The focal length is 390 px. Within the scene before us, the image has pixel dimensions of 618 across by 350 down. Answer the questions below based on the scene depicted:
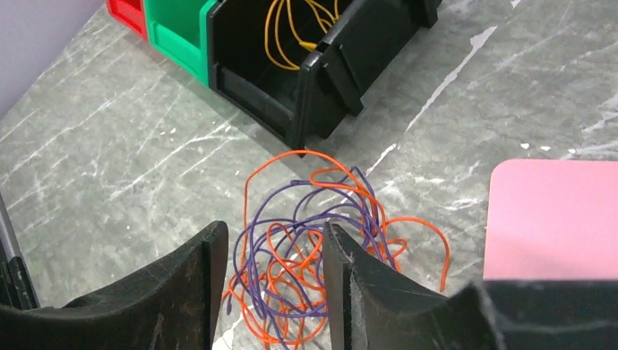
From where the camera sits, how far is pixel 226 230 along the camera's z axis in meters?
0.14

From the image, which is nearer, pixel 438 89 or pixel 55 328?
pixel 55 328

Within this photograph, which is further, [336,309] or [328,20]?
[328,20]

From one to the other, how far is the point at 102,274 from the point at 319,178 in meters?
0.22

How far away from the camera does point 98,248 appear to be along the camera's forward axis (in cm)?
35.6

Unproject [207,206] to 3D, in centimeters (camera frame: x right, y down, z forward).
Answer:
(-8.6, 2.7, 32.5)

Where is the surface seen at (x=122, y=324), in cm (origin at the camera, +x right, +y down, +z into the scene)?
(-2.8, 2.2, 5.5)

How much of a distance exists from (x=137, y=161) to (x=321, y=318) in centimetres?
24.9

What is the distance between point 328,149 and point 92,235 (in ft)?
0.81

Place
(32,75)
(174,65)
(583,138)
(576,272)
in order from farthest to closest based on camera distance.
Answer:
(32,75)
(174,65)
(583,138)
(576,272)

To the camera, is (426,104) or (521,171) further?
(426,104)

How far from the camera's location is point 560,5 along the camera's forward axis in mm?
276

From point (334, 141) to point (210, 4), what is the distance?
0.14m

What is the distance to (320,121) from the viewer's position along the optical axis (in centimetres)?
28.2

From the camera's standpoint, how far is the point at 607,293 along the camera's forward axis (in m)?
0.04

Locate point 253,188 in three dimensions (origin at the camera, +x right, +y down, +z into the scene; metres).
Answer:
(-0.045, 0.011, 0.314)

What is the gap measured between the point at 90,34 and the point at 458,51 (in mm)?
494

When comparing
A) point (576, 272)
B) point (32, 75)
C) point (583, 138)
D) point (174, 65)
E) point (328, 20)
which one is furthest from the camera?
point (32, 75)

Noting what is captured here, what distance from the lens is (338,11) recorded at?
349 mm

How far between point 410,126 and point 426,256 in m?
0.09

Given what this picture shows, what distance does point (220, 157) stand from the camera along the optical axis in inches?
13.42

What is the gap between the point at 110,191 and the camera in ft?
1.25

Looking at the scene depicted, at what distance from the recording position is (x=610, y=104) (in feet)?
0.78
